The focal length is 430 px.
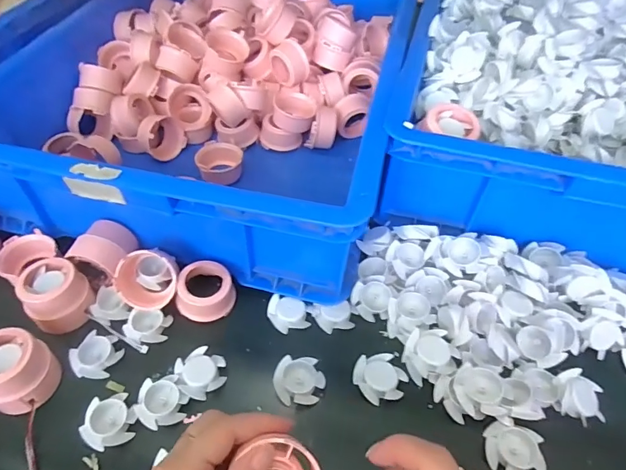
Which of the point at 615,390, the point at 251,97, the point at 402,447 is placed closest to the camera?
the point at 402,447

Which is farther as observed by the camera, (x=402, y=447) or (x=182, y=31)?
(x=182, y=31)

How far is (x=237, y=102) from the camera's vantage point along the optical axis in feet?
1.652

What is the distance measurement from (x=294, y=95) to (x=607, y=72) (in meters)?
0.315

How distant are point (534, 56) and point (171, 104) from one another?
40.1 cm

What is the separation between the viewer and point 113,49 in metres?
0.562

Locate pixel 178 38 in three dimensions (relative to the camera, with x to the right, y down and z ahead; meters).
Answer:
(-0.176, -0.252, 0.556)

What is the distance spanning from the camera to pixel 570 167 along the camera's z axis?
0.366m

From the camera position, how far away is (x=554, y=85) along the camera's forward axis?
0.438 metres

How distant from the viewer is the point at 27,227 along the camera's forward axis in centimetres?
43.0

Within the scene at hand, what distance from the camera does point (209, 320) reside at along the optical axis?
38.6 centimetres

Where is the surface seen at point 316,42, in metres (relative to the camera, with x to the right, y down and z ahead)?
(0.002, -0.242, 0.555)

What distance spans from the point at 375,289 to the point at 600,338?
0.191m

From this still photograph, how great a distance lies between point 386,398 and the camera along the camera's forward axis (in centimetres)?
34.5

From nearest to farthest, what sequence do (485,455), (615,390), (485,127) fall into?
(485,455)
(615,390)
(485,127)

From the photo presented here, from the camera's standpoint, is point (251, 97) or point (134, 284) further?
point (251, 97)

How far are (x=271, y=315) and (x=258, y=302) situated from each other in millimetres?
21

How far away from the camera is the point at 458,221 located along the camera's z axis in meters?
0.440

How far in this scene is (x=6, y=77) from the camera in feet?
1.495

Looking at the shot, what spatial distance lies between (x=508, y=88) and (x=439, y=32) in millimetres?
115

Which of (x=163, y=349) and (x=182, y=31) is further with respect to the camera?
(x=182, y=31)

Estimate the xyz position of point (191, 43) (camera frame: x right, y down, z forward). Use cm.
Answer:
(-16.1, -25.0, 56.7)

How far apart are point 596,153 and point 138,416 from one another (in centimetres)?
43.7
